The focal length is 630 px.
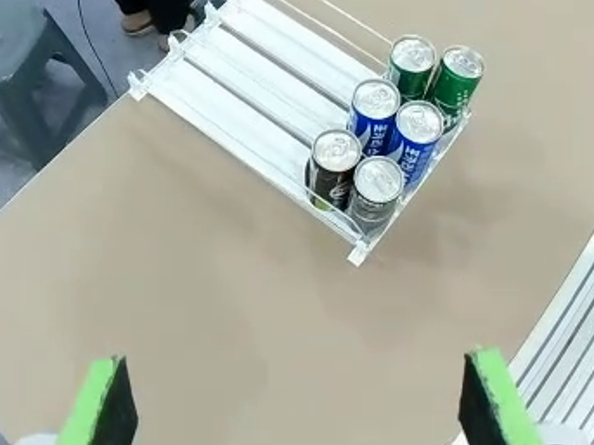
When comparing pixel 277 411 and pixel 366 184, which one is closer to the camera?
pixel 366 184

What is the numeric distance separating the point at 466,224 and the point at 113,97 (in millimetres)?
1375

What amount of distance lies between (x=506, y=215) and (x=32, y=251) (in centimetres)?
59.5

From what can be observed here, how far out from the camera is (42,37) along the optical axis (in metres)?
1.41

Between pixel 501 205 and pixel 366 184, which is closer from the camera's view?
pixel 366 184

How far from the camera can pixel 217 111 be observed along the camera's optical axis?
2.597 feet

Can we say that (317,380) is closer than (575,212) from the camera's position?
Yes

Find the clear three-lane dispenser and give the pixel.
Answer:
[253,63]

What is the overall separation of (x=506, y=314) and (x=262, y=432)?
1.038ft

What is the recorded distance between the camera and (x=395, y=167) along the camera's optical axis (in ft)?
2.09

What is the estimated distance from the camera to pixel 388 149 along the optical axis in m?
0.69

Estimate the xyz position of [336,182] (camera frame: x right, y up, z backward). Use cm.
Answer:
(4.2, 4.2, -66.1)

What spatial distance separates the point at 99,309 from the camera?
704 millimetres

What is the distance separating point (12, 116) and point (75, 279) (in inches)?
36.64

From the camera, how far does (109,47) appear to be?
1892 mm

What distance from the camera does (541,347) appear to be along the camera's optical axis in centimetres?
83.1

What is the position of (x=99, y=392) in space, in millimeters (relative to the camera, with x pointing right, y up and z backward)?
(-43, -38, -129)

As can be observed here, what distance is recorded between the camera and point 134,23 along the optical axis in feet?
6.09
